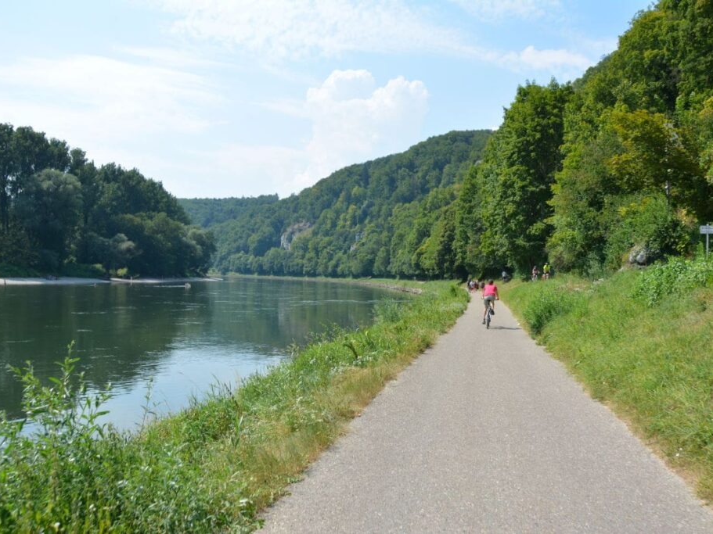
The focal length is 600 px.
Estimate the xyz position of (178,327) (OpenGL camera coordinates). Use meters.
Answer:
(-9.46, -3.21, -32.19)

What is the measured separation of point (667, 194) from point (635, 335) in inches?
475

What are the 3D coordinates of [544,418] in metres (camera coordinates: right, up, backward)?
(2.56, -2.07, -8.11)

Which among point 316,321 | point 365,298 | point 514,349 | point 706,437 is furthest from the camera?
point 365,298

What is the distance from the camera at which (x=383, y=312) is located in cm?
2506

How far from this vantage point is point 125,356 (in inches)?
870

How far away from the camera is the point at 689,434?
6.20m

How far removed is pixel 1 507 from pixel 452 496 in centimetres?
347

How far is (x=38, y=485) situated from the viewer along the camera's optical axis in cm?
457

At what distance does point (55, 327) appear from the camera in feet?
97.6

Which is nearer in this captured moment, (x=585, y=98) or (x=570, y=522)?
(x=570, y=522)

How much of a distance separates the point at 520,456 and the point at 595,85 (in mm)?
40306

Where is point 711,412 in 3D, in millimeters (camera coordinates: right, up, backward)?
(3848, -1577, -6392)

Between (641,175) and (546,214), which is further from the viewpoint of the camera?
(546,214)

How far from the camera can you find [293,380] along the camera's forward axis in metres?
11.5

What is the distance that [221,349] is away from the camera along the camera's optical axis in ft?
80.2

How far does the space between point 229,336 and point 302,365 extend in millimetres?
15425

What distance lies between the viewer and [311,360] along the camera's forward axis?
45.9 feet

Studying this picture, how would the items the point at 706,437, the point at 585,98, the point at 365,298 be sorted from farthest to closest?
the point at 365,298 > the point at 585,98 > the point at 706,437

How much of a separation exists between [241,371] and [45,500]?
1542cm

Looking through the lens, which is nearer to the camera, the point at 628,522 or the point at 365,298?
the point at 628,522

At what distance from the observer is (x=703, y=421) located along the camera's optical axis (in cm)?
632

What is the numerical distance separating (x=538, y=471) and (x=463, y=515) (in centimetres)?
139
